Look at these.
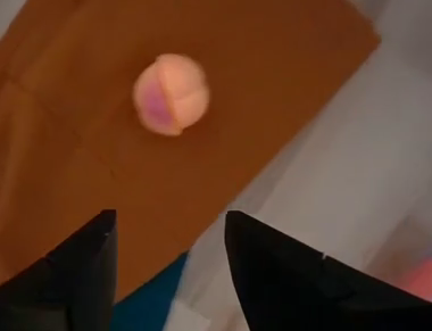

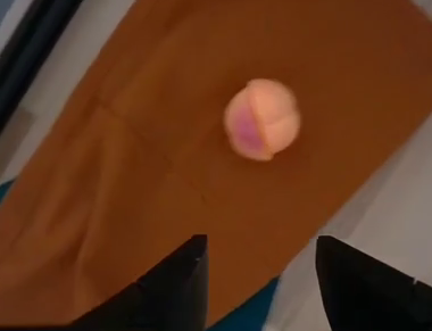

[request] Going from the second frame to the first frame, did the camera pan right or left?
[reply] right
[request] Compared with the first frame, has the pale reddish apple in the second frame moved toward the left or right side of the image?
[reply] right
